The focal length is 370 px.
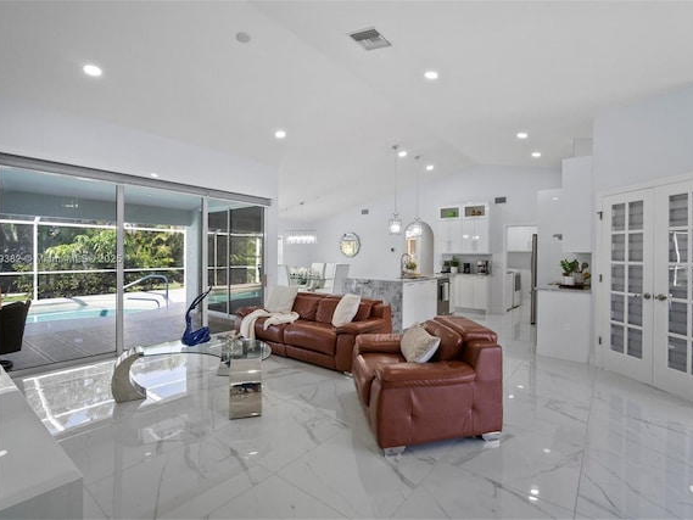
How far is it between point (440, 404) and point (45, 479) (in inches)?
82.1

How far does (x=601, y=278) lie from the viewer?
4.40 m

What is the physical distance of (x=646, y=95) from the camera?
12.2ft

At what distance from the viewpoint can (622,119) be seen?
160 inches

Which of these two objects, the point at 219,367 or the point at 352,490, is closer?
the point at 352,490

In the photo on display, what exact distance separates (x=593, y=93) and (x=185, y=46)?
4.09 m

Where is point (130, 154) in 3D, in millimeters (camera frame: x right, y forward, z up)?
(-2644, 4674, 1301)

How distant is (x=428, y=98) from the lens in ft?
14.6

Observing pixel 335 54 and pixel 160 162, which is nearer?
pixel 335 54

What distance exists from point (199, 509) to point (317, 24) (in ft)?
12.0

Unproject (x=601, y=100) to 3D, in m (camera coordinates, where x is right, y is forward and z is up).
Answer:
(2.76, 3.99, 1.72)

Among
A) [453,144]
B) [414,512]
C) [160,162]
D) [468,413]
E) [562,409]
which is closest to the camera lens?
[414,512]

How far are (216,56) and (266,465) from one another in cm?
364

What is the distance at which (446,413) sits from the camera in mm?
2511

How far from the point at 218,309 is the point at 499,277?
19.4ft

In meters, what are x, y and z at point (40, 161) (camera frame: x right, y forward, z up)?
(-3.20, 4.01, 1.03)

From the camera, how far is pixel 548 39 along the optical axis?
9.86 ft

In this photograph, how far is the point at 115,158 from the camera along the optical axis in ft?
14.9

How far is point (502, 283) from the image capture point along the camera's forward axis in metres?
8.26

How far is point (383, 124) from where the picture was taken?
572 centimetres

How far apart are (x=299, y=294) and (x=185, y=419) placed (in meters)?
2.63

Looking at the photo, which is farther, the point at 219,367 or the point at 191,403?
the point at 219,367

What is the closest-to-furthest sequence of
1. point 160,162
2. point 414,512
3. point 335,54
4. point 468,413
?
point 414,512 < point 468,413 < point 335,54 < point 160,162
